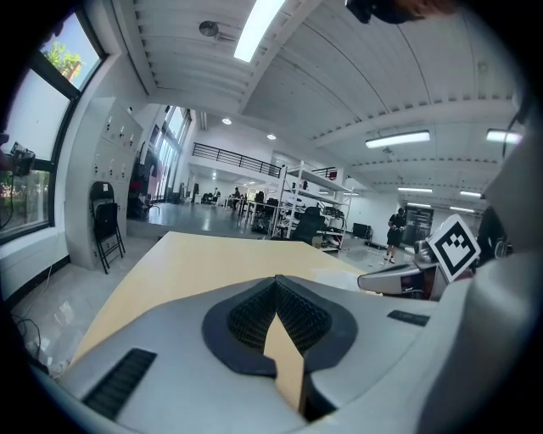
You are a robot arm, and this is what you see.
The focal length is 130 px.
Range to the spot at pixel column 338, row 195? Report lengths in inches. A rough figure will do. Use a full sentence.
From the viewpoint of this photo, the spot at pixel column 338, row 195 is 140 inches away.
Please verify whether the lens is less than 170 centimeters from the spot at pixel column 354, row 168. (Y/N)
N
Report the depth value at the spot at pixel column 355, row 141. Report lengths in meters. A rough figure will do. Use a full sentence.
In this image, the depth of the spot at pixel column 355, row 141 is roughly 2.35 meters.
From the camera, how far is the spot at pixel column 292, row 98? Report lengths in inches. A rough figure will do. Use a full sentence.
The camera sees the spot at pixel column 292, row 98 at a depth of 65 inches.
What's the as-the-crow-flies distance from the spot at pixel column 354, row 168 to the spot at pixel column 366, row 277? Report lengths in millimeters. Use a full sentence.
The distance separating the spot at pixel column 354, row 168 and the spot at pixel column 366, row 277 is roughly 4580 millimeters.
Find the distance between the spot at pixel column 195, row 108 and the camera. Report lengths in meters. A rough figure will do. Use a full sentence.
The distance between the lens and the spot at pixel column 195, row 108 is 1.70 meters.
